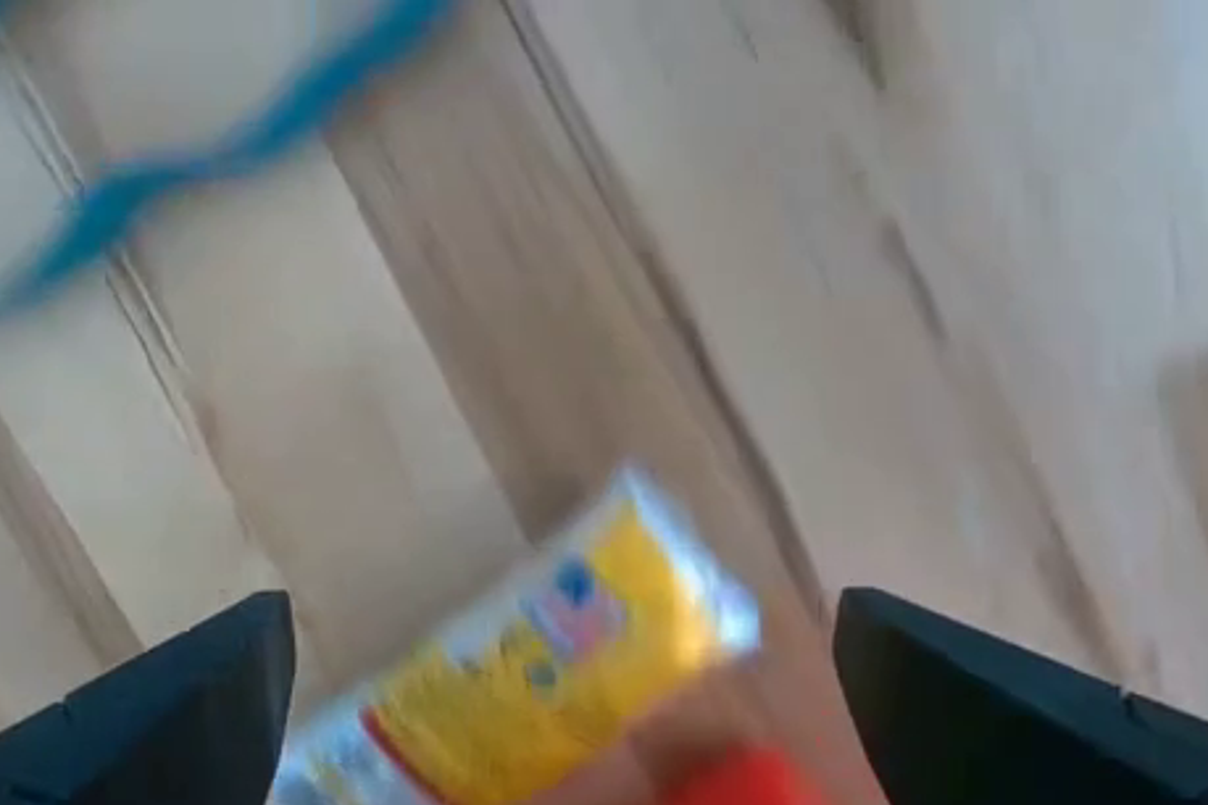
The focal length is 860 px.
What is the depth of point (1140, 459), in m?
0.127
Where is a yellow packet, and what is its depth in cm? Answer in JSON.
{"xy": [622, 614], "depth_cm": 13.2}
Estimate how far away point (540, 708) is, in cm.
13.9
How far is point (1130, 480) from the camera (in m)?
0.128
